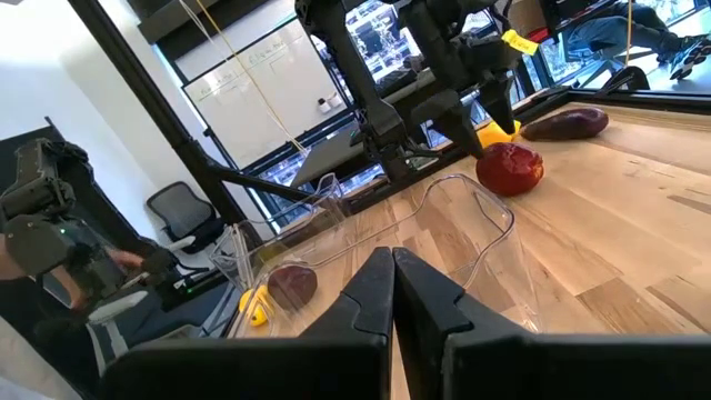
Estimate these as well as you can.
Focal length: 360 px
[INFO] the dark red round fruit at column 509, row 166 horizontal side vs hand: right
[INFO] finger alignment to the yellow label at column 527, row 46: right 0.180 m, then up 0.079 m
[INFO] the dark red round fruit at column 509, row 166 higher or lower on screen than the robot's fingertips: higher
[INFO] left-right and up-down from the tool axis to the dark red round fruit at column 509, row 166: right 0.187 m, then down 0.069 m
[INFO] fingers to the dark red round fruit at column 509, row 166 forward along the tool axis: 0.377 m
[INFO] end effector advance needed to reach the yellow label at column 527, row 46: 0.360 m
